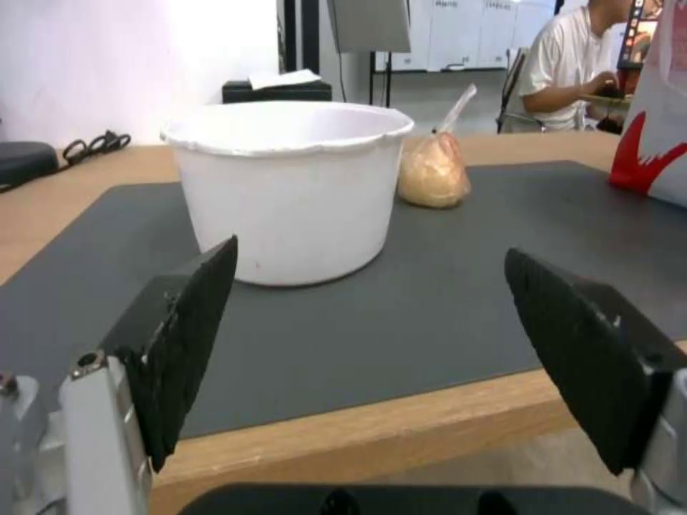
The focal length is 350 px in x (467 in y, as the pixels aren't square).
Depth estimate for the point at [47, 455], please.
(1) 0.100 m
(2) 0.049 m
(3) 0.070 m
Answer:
3
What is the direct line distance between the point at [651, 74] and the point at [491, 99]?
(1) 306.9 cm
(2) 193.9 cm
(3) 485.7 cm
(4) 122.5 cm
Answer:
1
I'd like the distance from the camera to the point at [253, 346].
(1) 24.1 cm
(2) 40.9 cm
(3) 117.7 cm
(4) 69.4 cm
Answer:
1
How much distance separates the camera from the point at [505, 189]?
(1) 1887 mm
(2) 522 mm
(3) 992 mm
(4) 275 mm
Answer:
2
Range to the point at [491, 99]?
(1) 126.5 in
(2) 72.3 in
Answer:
1
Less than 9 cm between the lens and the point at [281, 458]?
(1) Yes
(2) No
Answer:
2
